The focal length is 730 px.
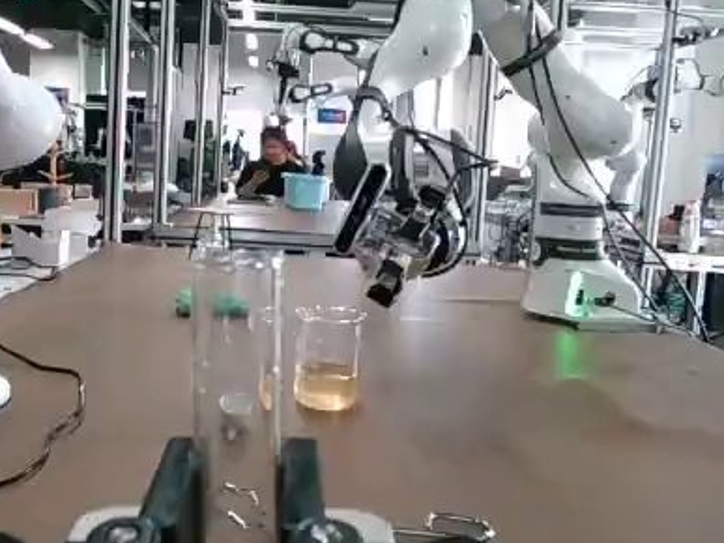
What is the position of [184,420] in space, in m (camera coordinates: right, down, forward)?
(-0.175, 0.146, 0.703)

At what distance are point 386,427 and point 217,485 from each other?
1.993 feet

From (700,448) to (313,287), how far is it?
2.858 feet

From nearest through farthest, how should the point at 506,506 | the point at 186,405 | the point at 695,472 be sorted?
the point at 506,506 → the point at 695,472 → the point at 186,405

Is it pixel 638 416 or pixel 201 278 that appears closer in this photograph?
pixel 201 278

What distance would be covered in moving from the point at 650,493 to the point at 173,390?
0.470 metres

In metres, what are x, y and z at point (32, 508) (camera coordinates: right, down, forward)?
(-0.234, 0.169, 0.500)

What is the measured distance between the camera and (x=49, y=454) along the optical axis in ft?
1.947

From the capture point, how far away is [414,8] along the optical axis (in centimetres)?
104.8

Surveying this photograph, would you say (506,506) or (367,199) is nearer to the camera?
(506,506)

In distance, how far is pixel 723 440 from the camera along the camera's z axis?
0.778 meters

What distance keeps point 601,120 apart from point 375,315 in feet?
1.629

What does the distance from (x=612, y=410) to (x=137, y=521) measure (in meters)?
0.803

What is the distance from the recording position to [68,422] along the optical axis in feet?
2.171

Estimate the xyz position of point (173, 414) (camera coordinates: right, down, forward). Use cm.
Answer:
(-18.8, 14.2, 71.1)

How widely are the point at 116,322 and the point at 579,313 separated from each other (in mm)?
786

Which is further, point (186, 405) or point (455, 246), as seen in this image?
point (455, 246)

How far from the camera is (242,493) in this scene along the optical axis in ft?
0.448

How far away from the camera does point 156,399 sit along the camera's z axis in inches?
29.50

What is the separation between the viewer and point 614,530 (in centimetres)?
56.3

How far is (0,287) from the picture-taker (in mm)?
1295

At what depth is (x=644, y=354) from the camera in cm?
114.0

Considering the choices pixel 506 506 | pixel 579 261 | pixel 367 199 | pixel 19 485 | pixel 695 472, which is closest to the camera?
pixel 19 485
